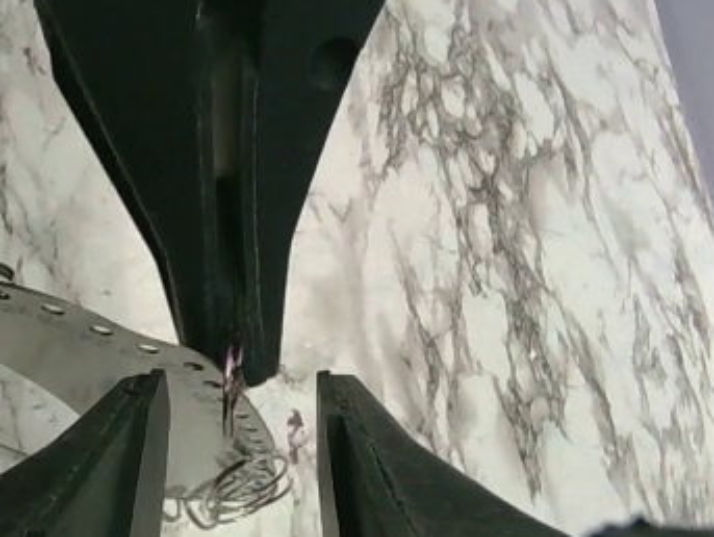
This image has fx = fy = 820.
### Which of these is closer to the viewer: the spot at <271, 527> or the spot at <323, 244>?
the spot at <271, 527>

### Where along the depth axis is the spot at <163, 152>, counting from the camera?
4.9 in

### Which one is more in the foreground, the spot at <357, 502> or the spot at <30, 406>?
the spot at <357, 502>

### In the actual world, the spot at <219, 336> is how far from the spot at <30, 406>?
6.7 in

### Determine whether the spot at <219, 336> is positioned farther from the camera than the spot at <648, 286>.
nope

